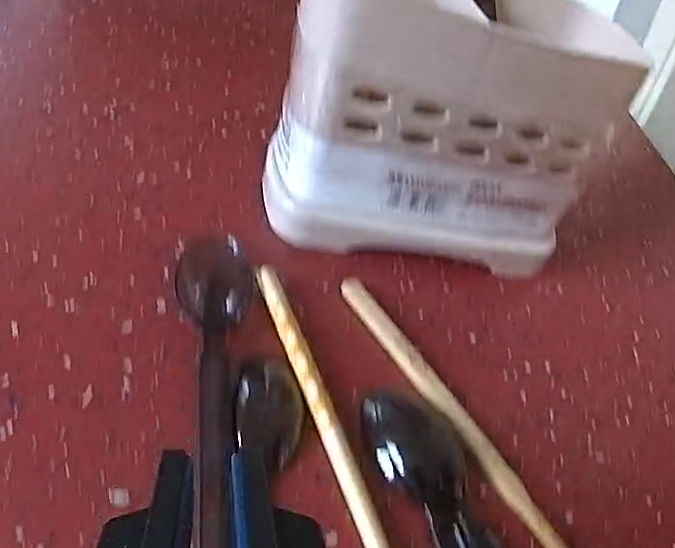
What's the range from the camera to the point at <9, 390> in mm? Tell me briefly. Approximately 190 millimeters.
Does the camera see the point at <673, 306> from a shorter distance than the point at <177, 284>? No.
The point at <661, 159> from the point at <673, 306>, distance in mm? Tell me briefly. Estimated: 211 millimeters.
Please tell me the depth of the point at <130, 284> as seen from the camera. (Unit: mm) Tell me briefly. Roughly 240 millimeters.
The point at <101, 497> — depth in mm? Tell me briefly. Depth: 174 millimeters.
Compute the depth of the point at <661, 159> in camera coordinates. (Unit: mm) Tell me briefly. Depth: 481 millimeters.
